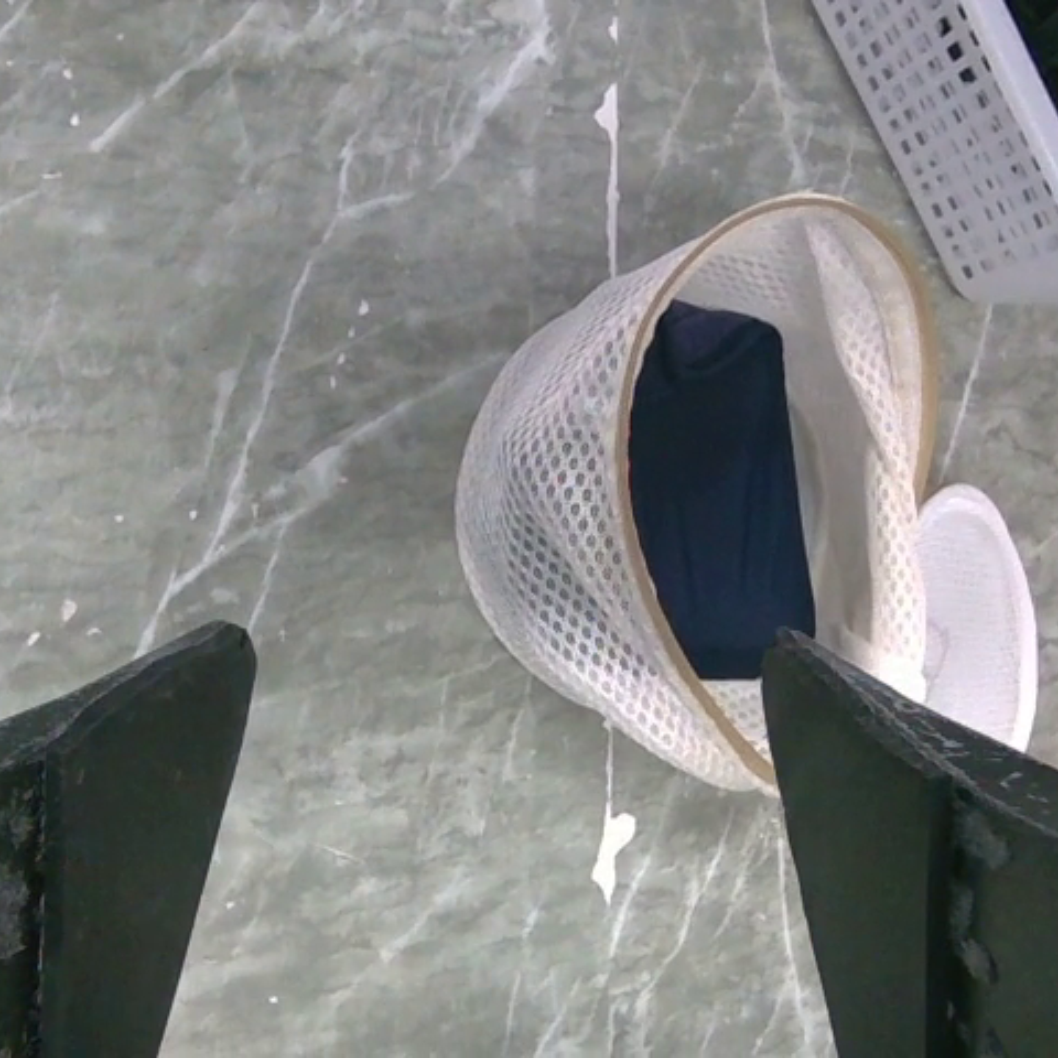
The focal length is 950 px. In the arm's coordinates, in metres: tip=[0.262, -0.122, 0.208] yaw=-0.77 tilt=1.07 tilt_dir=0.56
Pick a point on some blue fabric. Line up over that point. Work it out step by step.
Blue fabric: pixel (710, 419)
Going straight down, the gripper lands at: (302, 650)
Error right in the image ≈ 0.132 m
Error up in the image ≈ 0.084 m
Image right, in the arm's axes = (cos(yaw), sin(yaw)) = (cos(-0.77), sin(-0.77)) = (0.718, -0.696)
Image up, in the arm's axes = (-sin(yaw), cos(yaw)) = (0.696, 0.718)
Move = error right · image right + error up · image up = 0.132 · (0.718, -0.696) + 0.084 · (0.696, 0.718) = (0.153, -0.032) m
Goal = tip + move = (0.262, -0.122) + (0.153, -0.032) = (0.415, -0.154) m
Distance to move = √(0.153² + (-0.032)²) = 0.156 m
Lined up already (within 0.02 m)? 0.156 ≥ 0.02, so no
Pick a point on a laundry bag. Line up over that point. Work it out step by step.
Laundry bag: pixel (801, 265)
Going straight down, the gripper lands at: (302, 650)
Error right in the image ≈ 0.126 m
Error up in the image ≈ 0.116 m
Image right, in the arm's axes = (cos(yaw), sin(yaw)) = (cos(-0.77), sin(-0.77)) = (0.718, -0.696)
Image up, in the arm's axes = (-sin(yaw), cos(yaw)) = (0.696, 0.718)
Move = error right · image right + error up · image up = 0.126 · (0.718, -0.696) + 0.116 · (0.696, 0.718) = (0.171, -0.004) m
Goal = tip + move = (0.262, -0.122) + (0.171, -0.004) = (0.433, -0.126) m
Distance to move = √(0.171² + (-0.004)²) = 0.171 m
Lined up already (within 0.02 m)? 0.171 ≥ 0.02, so no
